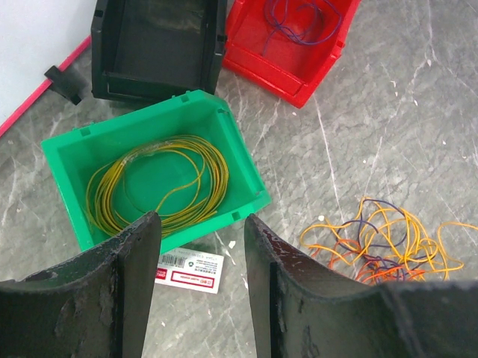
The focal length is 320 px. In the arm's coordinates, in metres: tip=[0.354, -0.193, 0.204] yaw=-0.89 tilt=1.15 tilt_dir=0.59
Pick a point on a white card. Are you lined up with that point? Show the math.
White card: pixel (188, 268)
Spot straight below the gripper: (177, 238)
Gap right in the image ≈ 0.018 m
Gap up in the image ≈ -0.025 m
Image right, in the arm's axes = (cos(yaw), sin(yaw)) = (cos(-0.89), sin(-0.89)) = (0.629, -0.777)
Image up, in the arm's axes = (-sin(yaw), cos(yaw)) = (0.777, 0.629)
Move = gap right * image right + gap up * image up = 0.018 * (0.629, -0.777) + (-0.025) * (0.777, 0.629) = (-0.008, -0.030) m
New position = tip + move = (0.354, -0.193) + (-0.008, -0.030) = (0.346, -0.223) m
Length of the move = sqrt((-0.008)^2 + (-0.030)^2) = 0.031 m
Lined up (within 0.02 m)? 0.031 >= 0.02, so no
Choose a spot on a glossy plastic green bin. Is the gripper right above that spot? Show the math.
Glossy plastic green bin: pixel (195, 113)
Spot straight below the gripper: (177, 238)
Gap right in the image ≈ 0.014 m
Gap up in the image ≈ 0.121 m
Image right, in the arm's axes = (cos(yaw), sin(yaw)) = (cos(-0.89), sin(-0.89)) = (0.629, -0.777)
Image up, in the arm's axes = (-sin(yaw), cos(yaw)) = (0.777, 0.629)
Move = gap right * image right + gap up * image up = 0.014 * (0.629, -0.777) + 0.121 * (0.777, 0.629) = (0.103, 0.065) m
New position = tip + move = (0.354, -0.193) + (0.103, 0.065) = (0.457, -0.128) m
Length of the move = sqrt(0.103^2 + 0.065^2) = 0.122 m
Lined up (within 0.02 m)? 0.122 >= 0.02, so no
